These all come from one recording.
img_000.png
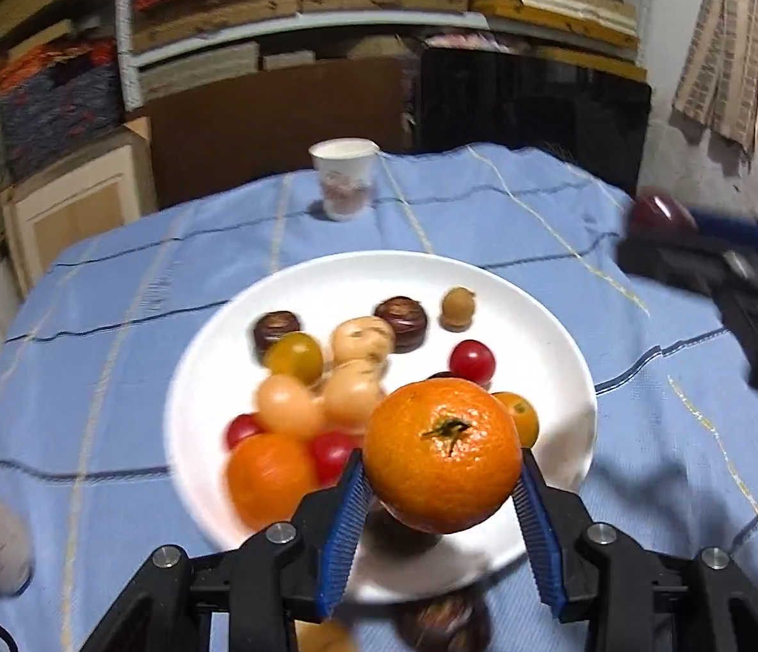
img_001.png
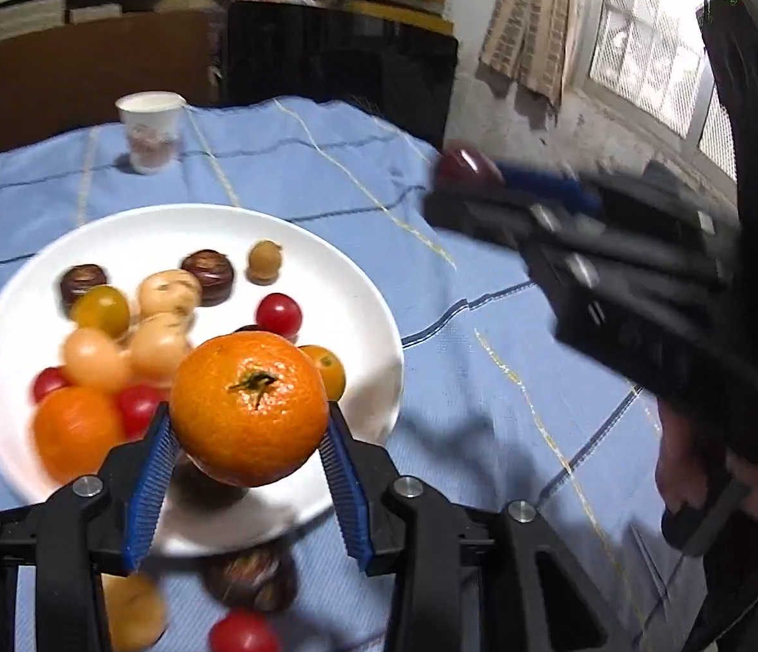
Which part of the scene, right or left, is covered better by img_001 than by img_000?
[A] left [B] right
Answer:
[B] right
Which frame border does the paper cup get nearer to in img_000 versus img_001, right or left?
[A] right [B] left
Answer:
[A] right
